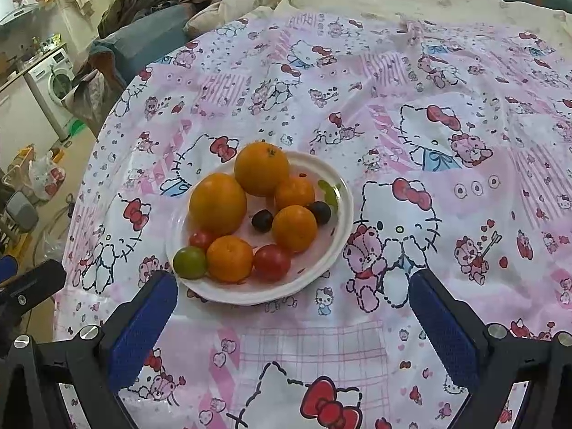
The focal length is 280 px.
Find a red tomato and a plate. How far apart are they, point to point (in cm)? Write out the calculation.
Red tomato: pixel (272, 260), depth ≈ 24.0 cm
Plate: pixel (310, 264), depth ≈ 24.7 cm
Difference across the image ≈ 3.4 cm
Depth difference = 24.7 - 24.0 = 0.7 cm
Straight-line distance = sqrt(difference across the image^2 + depth difference^2) = sqrt(3.4^2 + 0.7^2) = 3.5 cm
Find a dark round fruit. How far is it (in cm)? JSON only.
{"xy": [261, 221], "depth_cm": 29.0}
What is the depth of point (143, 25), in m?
0.510
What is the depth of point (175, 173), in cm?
37.7
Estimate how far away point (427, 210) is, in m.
0.254
